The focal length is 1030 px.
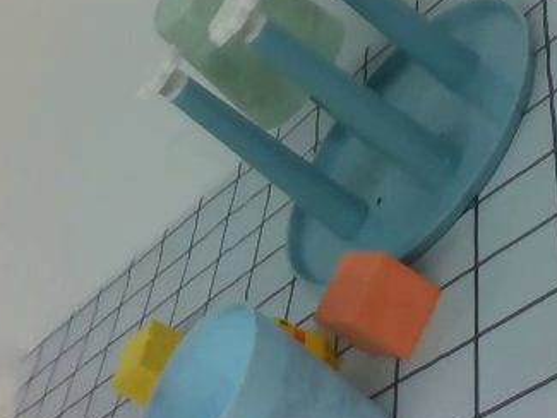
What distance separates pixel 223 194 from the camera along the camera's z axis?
27.08 inches

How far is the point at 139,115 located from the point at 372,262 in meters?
0.296

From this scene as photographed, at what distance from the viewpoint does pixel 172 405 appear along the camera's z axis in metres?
0.408

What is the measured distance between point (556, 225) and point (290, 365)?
0.381ft

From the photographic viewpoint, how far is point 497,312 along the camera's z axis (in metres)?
0.393

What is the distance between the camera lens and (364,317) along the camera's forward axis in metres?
0.415

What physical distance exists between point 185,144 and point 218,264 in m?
0.098

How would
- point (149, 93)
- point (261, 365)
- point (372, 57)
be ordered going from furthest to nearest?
point (372, 57) → point (149, 93) → point (261, 365)

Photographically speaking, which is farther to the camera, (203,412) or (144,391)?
(144,391)

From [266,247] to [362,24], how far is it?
14.4 centimetres

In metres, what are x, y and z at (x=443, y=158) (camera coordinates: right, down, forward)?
(0.074, -0.023, 0.465)

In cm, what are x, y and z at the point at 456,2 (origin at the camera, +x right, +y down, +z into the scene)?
(9.6, -11.2, 55.6)

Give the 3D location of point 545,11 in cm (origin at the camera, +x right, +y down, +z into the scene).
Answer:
(12.5, -9.3, 48.0)

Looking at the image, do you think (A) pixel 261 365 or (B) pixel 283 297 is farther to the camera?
(B) pixel 283 297

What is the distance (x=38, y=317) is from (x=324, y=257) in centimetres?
37.0

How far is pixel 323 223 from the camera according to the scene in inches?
20.15

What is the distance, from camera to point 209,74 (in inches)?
19.98

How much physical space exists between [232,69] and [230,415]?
19.8 centimetres

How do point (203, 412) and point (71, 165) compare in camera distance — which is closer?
point (203, 412)

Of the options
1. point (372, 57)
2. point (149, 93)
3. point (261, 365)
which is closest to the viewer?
point (261, 365)

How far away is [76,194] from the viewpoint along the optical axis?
28.58 inches

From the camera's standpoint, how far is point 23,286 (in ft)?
2.602

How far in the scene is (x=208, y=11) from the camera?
1.598 ft
